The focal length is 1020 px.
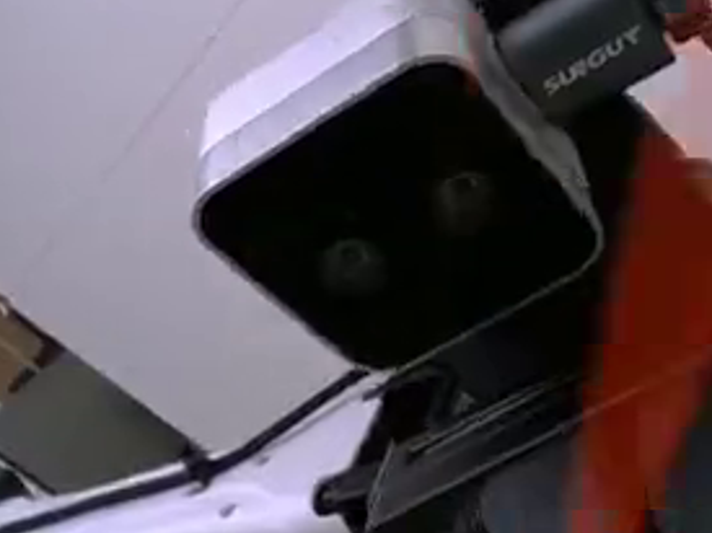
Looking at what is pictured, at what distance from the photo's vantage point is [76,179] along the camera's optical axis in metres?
0.873

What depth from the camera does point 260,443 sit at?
340 millimetres

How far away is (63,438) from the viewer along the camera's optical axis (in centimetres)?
172.8

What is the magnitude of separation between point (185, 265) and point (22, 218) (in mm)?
136

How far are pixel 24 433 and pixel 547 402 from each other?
166.4cm

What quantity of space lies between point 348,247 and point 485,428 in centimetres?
4.6

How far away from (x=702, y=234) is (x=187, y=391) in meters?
0.792

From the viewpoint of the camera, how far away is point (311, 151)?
12.2 centimetres

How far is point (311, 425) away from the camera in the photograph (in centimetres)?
32.9

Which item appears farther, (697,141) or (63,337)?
(63,337)

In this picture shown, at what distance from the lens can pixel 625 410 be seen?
13.8cm

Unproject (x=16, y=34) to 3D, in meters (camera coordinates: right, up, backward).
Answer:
(-0.262, 0.182, -0.849)

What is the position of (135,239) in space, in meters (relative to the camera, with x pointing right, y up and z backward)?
(-0.178, 0.022, -0.880)

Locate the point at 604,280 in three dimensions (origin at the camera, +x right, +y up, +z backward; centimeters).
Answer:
(3.9, -0.2, -15.8)

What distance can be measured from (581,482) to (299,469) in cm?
17.6

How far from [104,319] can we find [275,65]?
2.592 feet

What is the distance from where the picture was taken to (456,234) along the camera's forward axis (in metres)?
0.131

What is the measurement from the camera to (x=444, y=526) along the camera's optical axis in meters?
0.154

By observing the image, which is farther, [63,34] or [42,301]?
[42,301]

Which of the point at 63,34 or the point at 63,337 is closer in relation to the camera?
the point at 63,34

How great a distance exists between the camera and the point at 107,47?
842mm
